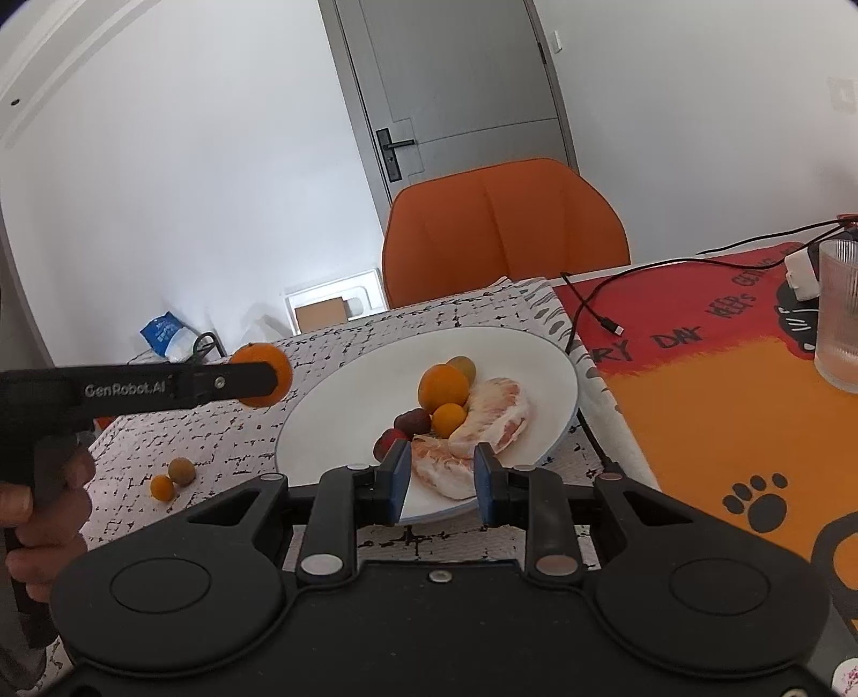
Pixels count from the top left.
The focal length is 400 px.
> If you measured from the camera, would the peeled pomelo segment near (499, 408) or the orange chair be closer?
The peeled pomelo segment
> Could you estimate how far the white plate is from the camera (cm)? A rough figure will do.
30 cm
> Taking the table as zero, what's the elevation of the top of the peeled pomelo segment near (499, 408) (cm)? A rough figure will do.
3 cm
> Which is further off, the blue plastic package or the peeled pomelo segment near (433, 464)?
The blue plastic package
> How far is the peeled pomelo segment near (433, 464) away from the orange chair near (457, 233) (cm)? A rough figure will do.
60 cm
